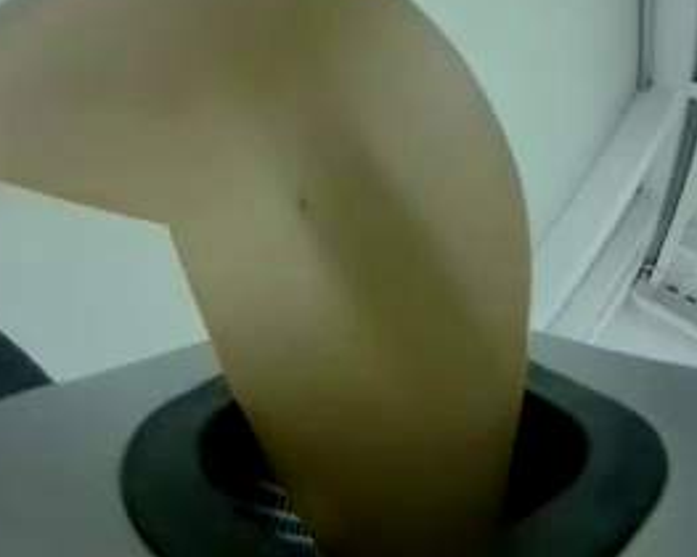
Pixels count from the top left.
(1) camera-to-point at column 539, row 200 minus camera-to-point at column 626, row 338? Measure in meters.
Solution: -2.49 m
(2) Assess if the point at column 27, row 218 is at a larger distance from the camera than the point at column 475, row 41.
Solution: No
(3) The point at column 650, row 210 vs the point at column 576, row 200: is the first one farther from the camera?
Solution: Yes
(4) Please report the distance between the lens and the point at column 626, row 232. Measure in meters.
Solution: 2.08 m
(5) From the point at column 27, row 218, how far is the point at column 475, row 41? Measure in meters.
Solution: 0.75 m
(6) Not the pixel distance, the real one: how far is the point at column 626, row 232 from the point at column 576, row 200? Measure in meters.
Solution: 1.05 m
